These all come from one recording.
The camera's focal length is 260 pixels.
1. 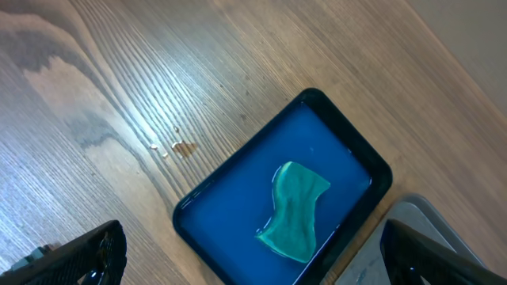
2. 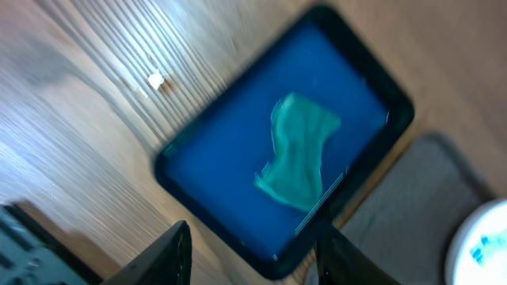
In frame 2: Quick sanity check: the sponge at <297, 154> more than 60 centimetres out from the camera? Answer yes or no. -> no
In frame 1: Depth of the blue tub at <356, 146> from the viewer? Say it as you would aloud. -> thirty-nine centimetres
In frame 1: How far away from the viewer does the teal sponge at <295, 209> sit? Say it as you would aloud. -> thirty-three centimetres
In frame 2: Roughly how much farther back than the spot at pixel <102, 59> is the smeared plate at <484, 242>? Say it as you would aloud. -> ten centimetres
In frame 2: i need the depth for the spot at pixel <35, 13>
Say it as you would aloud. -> twenty-five centimetres
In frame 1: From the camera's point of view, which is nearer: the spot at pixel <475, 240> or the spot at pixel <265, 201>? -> the spot at pixel <265, 201>
